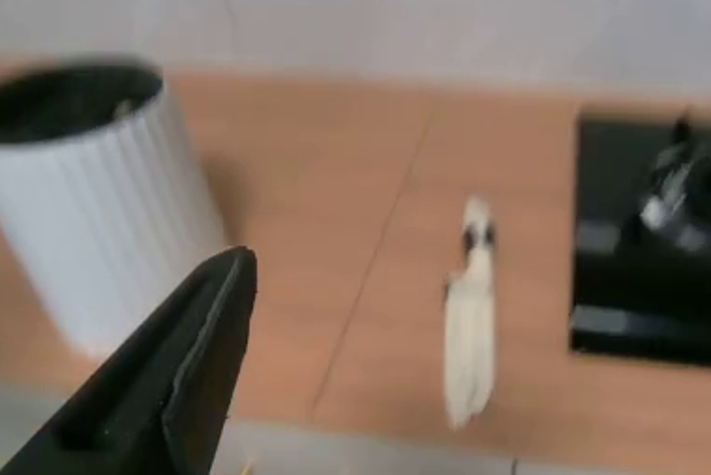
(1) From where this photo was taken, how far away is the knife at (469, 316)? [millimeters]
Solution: Depth: 532 mm.
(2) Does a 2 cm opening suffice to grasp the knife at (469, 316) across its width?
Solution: Nope
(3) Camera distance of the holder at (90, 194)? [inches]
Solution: That's 16.4 in.
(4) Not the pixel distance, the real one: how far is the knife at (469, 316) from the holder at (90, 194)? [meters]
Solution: The distance is about 0.300 m.
